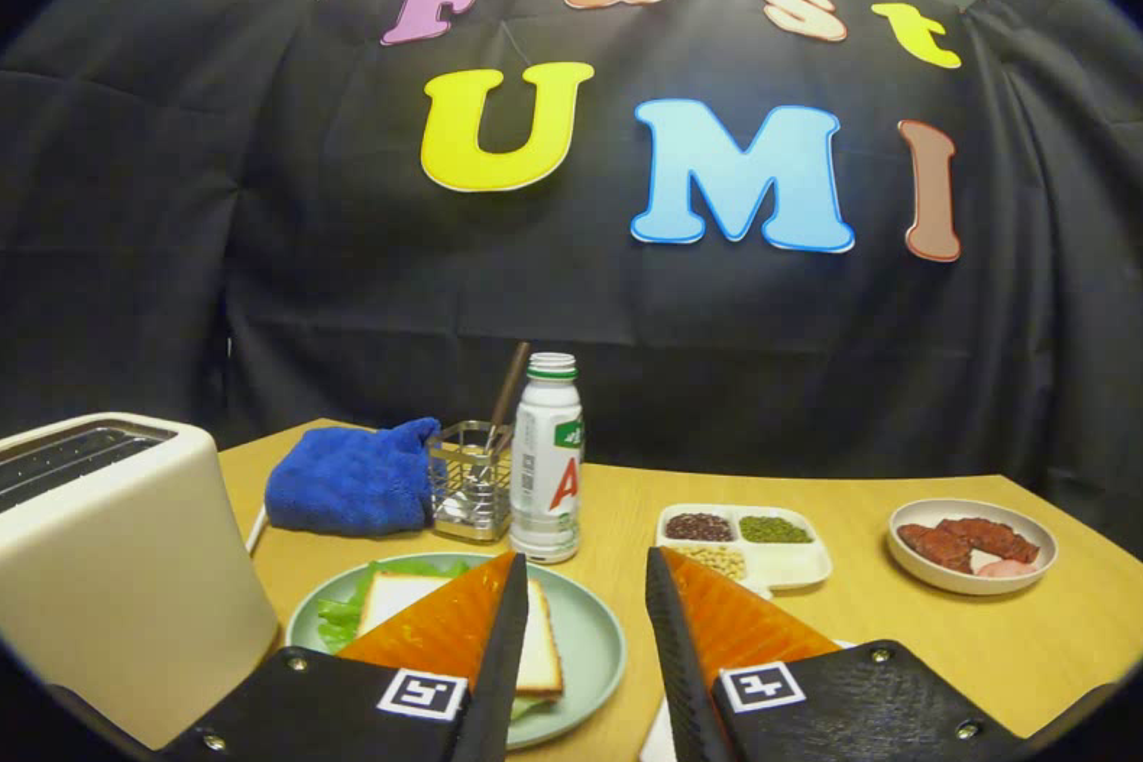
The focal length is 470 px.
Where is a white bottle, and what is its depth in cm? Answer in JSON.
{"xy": [549, 459], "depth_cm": 37.0}
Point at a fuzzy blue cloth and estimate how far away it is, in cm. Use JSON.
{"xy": [353, 477], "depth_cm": 40.2}
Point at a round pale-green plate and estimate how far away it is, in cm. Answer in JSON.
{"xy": [595, 654], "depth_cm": 24.5}
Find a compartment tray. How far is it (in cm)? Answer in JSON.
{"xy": [797, 567], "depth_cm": 35.5}
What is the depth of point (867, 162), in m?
0.657
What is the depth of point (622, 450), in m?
0.771
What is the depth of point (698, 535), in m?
0.420
